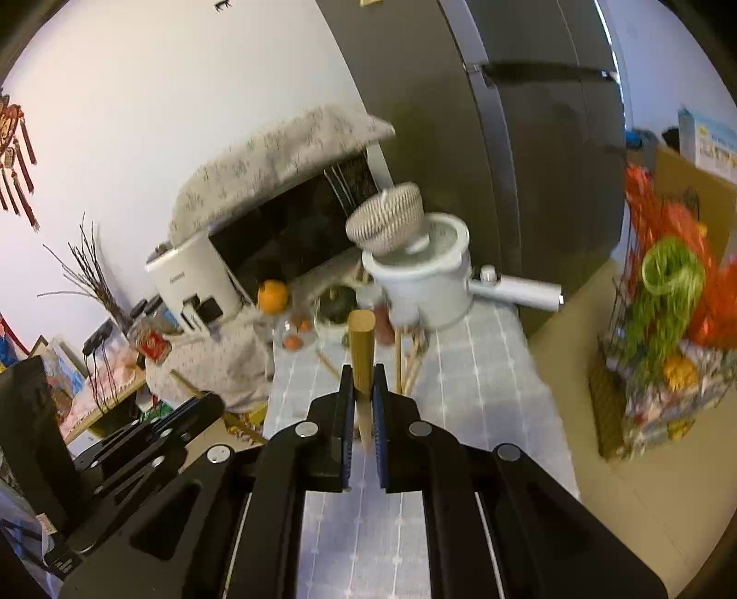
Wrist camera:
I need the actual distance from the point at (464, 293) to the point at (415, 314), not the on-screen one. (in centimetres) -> 13.4 cm
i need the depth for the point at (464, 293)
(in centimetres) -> That's 58.7 cm.
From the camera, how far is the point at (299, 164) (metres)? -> That's 0.598 m.
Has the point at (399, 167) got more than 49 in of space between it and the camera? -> No.
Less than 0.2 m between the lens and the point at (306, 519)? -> No.
